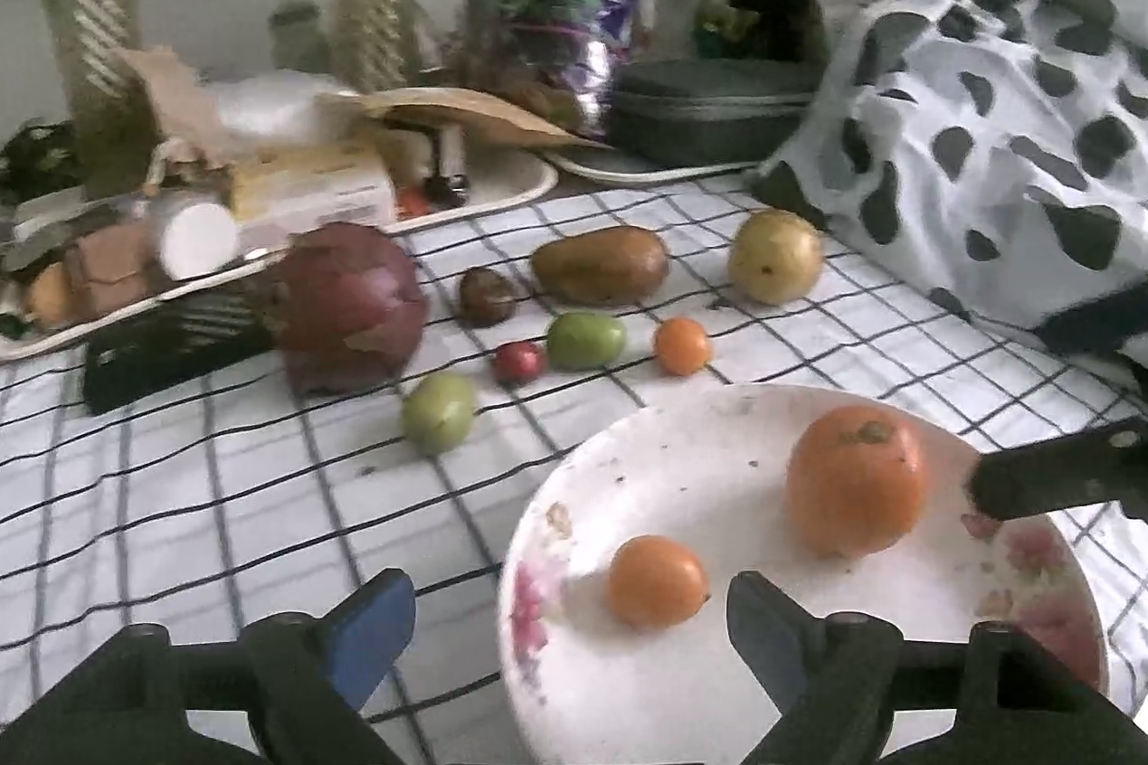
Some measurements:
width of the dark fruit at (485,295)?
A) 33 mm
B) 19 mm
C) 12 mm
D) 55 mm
A
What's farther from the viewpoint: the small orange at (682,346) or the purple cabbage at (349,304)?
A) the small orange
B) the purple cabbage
A
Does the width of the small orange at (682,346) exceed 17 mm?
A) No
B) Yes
B
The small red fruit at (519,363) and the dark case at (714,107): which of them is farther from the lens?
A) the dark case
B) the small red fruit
A
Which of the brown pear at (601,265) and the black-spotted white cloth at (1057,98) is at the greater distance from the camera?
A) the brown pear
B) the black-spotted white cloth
B
